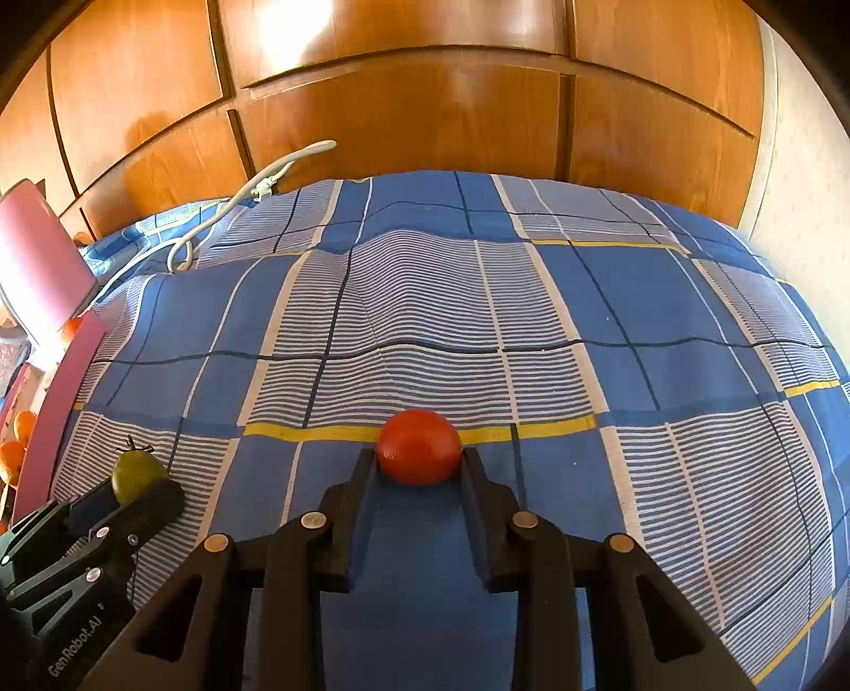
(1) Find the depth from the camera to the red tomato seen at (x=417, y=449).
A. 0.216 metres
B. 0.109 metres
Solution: B. 0.109 metres
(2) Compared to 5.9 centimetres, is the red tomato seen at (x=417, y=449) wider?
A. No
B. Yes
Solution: A. No
